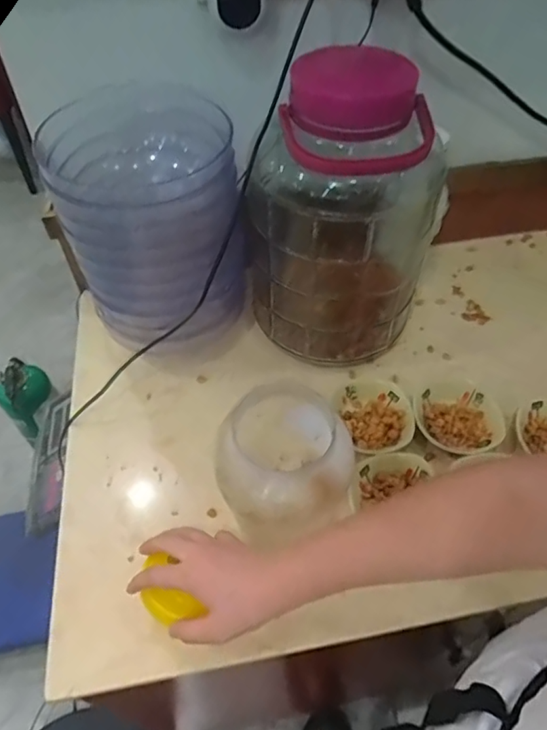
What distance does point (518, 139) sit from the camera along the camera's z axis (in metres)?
0.749

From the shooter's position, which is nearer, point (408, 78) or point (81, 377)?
point (408, 78)

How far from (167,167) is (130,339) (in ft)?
0.684

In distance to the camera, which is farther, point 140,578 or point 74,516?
point 74,516

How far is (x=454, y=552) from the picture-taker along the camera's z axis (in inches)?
13.92

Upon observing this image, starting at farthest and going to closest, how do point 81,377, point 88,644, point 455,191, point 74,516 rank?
point 455,191
point 81,377
point 74,516
point 88,644

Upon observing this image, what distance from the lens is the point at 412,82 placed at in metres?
0.465

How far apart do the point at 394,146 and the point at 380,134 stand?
0.173 feet

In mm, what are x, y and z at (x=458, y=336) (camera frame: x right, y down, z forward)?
(265, -42, 743)

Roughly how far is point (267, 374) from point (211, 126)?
31.5 cm

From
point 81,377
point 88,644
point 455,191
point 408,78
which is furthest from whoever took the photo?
point 455,191

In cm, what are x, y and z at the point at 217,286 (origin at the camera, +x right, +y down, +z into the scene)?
(-7.0, -9.8, 63.4)

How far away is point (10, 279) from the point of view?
165.0cm

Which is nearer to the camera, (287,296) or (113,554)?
(113,554)

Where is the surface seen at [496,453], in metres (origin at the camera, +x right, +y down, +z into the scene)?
(0.254, 0.099, 0.605)

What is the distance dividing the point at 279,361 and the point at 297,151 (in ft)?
0.961

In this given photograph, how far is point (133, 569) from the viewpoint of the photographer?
1.816ft

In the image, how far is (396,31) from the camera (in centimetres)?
57.9

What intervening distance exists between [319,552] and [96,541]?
0.910 feet

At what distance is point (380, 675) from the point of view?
107.3 cm

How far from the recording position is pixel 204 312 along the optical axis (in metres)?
0.651

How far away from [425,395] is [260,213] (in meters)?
0.300

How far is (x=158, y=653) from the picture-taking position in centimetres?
50.9
